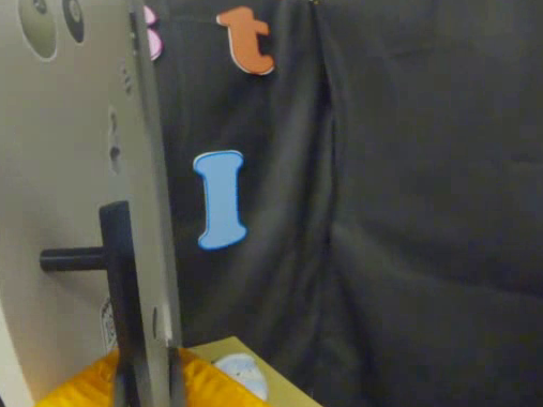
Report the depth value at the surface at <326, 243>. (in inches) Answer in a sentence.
Along the camera's viewing axis, the surface at <326, 243> is 45.2 inches out.
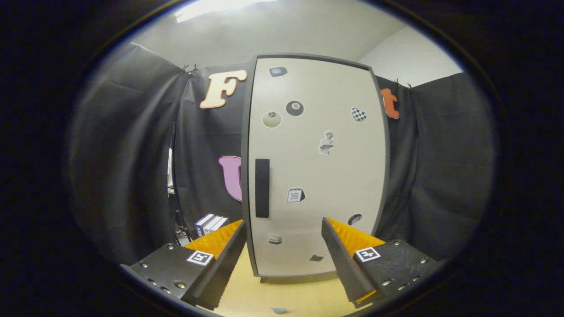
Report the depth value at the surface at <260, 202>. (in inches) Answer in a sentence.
Along the camera's viewing axis, the surface at <260, 202> is 12.4 inches out.
